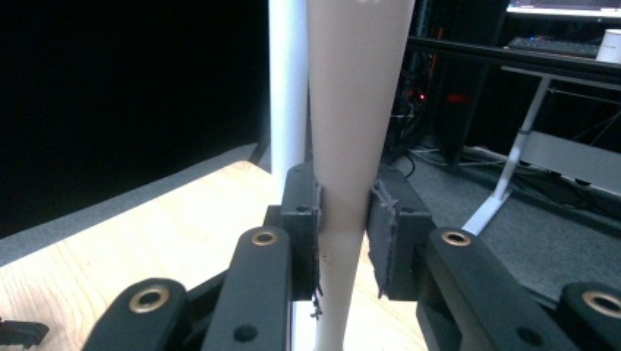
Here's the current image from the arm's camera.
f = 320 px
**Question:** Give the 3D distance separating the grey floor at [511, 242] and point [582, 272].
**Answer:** 23.3 cm

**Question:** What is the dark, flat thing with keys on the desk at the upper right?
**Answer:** It is a keyboard.

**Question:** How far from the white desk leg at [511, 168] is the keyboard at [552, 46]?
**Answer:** 54.1 cm

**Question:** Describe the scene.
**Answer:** A dark gripper closes around a pale upright tube above a light wooden surface, with another white tube just behind it. In the background, a desk with a keyboard on it stands on a grey floor. The upper left of the view is very dark.

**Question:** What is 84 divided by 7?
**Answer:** 84 divided by 7 is 12.

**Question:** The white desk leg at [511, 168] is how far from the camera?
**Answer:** 137.6 cm

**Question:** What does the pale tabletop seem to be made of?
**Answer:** It seems to be made of wood, or something with a wood-grain finish.

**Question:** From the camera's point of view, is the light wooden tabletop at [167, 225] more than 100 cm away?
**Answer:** No

